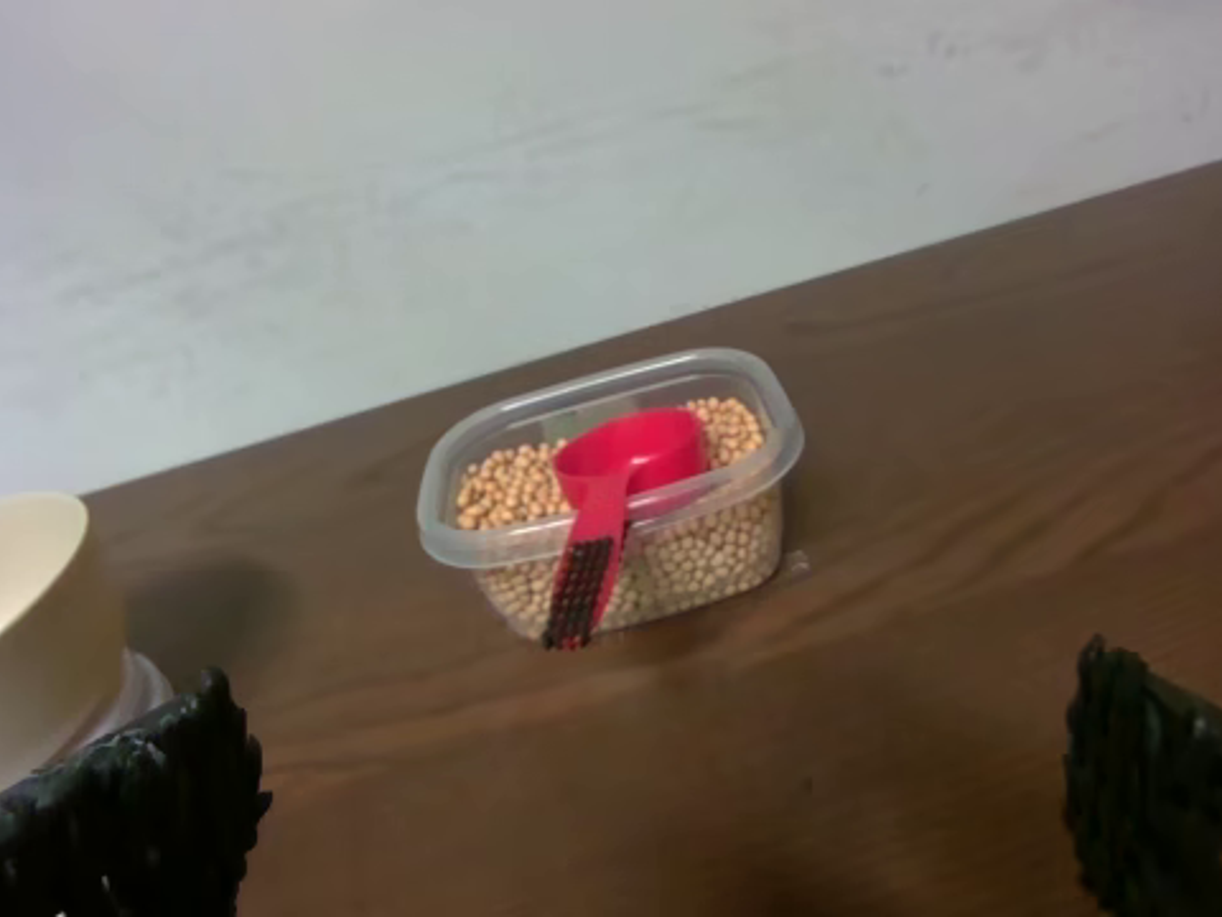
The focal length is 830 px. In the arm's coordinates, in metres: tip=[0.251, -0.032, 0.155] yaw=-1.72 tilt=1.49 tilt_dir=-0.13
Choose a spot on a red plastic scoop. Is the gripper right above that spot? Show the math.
Red plastic scoop: pixel (635, 454)
Where the gripper would land: below the image
Gap right in the image: about -0.029 m
Gap up in the image: about 0.243 m
Image right, in the arm's axes = (cos(yaw), sin(yaw)) = (cos(-1.72), sin(-1.72)) = (-0.149, -0.989)
Image up, in the arm's axes = (-sin(yaw), cos(yaw)) = (0.989, -0.149)
Move = gap right * image right + gap up * image up = -0.029 * (-0.149, -0.989) + 0.243 * (0.989, -0.149) = (0.245, -0.008) m
Target = tip + move = (0.251, -0.032) + (0.245, -0.008) = (0.496, -0.040) m
Distance to move = sqrt(0.245^2 + (-0.008)^2) = 0.245 m
Lined up (within 0.02 m)? 0.245 >= 0.02, so no
